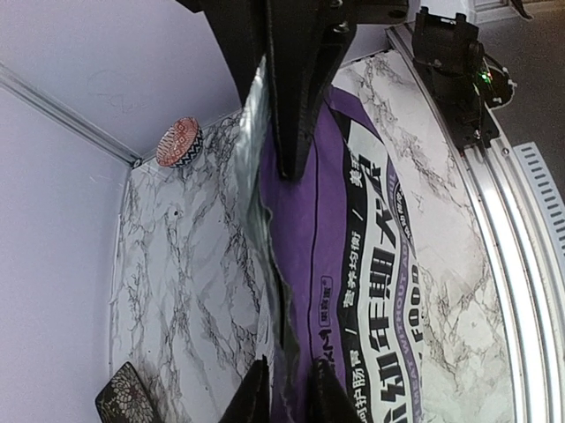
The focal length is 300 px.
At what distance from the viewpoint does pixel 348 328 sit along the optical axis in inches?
4.63

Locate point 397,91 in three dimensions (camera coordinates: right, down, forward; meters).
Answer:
(0.177, -0.205, 0.431)

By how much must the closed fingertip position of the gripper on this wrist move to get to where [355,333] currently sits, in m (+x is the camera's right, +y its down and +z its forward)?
(0.028, -0.003, 0.028)

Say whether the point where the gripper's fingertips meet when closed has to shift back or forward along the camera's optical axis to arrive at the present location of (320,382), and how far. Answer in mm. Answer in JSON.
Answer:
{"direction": "back", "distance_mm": 18}

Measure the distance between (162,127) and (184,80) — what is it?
0.163 m

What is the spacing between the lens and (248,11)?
0.257 ft

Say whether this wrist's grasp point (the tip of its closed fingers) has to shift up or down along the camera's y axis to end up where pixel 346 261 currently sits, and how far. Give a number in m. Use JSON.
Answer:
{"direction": "up", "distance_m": 0.035}

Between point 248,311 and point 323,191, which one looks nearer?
point 323,191

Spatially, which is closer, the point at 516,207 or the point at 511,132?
the point at 516,207

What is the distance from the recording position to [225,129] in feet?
1.916

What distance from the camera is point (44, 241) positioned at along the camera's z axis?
488 millimetres

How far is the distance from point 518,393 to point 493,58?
49.6 centimetres

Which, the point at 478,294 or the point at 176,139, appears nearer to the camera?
the point at 478,294

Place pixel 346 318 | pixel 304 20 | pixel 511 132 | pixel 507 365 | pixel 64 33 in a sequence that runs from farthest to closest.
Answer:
pixel 64 33 > pixel 511 132 > pixel 507 365 > pixel 346 318 > pixel 304 20

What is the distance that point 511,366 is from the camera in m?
0.242

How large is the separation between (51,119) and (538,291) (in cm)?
97.3

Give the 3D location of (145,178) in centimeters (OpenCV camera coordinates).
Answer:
(-34.8, -9.6, 66.5)

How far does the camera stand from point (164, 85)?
0.576 meters

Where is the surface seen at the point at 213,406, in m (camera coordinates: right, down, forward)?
(-0.115, 0.291, 0.386)

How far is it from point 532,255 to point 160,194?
672 mm

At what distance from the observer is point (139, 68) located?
0.519m

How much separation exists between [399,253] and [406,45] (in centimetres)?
47.4

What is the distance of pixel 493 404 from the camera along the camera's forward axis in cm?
23.4

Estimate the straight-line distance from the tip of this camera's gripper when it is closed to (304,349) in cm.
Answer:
1.1

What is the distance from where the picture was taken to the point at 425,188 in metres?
0.363

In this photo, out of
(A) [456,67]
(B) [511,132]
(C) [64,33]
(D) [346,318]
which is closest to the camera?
(D) [346,318]

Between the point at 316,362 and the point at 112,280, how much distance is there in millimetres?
667
